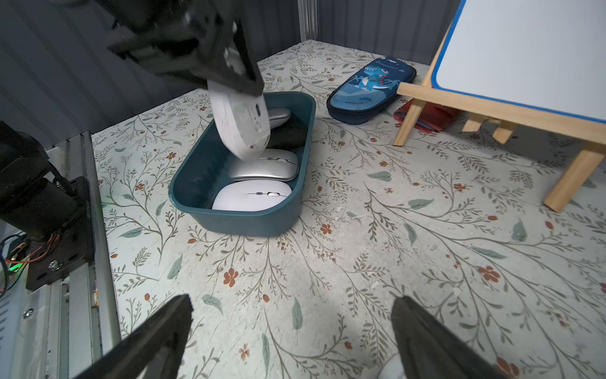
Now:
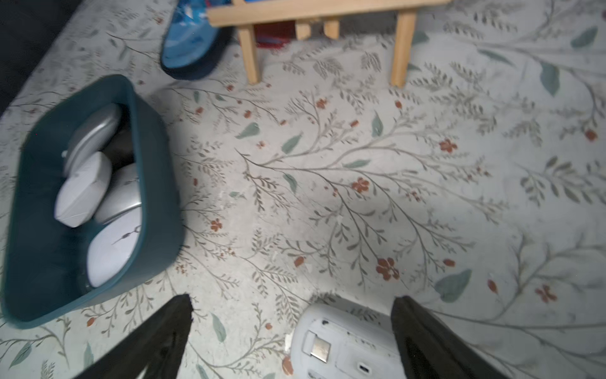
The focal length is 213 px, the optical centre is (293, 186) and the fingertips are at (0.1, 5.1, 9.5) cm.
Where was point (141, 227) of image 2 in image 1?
[287, 194]
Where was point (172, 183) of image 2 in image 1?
[304, 180]
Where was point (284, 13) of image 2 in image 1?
[468, 106]
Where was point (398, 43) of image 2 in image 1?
[572, 172]
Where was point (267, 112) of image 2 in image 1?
[403, 170]
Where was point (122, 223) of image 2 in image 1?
[257, 184]
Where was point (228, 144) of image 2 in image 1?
[358, 176]
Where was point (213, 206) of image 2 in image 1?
[328, 213]
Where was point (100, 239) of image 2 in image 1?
[232, 187]
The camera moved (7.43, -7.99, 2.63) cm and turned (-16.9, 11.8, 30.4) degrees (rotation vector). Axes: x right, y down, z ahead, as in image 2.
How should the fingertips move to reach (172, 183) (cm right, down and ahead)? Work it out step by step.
Same point in image 1: (304, 180)
Lens distortion: small
With the camera's turn undone = (304, 180) rotated by (16.9, -11.8, -30.4) degrees = (239, 124)
Parallax in x = 239 - 172 = 67 px
Pixels from centre = 239 - 293 = -54 px
Depth = (focal length * move right - pixels from centre * move ahead) / parallax = (213 * 7.43 - (-54) * 2.63) / 67 = (1582.59 - (-142.02)) / 67 = 1724.61 / 67 = 25.7 cm
Right of the camera = (x - centre x) * depth / focal length = (172 - 293) * 25.7 / 213 = -14.6 cm
Down from the camera = (y - centre y) * depth / focal length = (183 - 186) * 25.7 / 213 = -0.4 cm
From the fingertips = (right, down, depth) - fingertips = (-14.6, -0.4, 25.7) - (0.1, 5.1, 9.5) = (-14.7, -5.5, 16.2) cm
If I closed now, would that point be between the fingertips? no
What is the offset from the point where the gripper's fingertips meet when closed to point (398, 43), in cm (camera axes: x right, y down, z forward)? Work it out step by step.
Same point in image 1: (572, 172)
Lens distortion: small
With the camera's turn undone = (572, 172) rotated by (16.9, -11.8, -30.4) degrees = (454, -6)
Parallax in x = 454 - 398 = 56 px
Pixels from centre = 454 - 293 = 161 px
Depth = (focal length * move right - pixels from centre * move ahead) / parallax = (213 * 7.43 - 161 * 2.63) / 56 = (1582.59 - 423.43) / 56 = 1159.16 / 56 = 20.7 cm
Right of the camera ~ 10.3 cm
Down from the camera ~ -13.0 cm
From the fingertips = (right, down, depth) - fingertips = (10.3, -13.0, 20.7) - (0.1, 5.1, 9.5) = (10.2, -18.1, 11.2) cm
If I closed now, would that point be between the fingertips? no
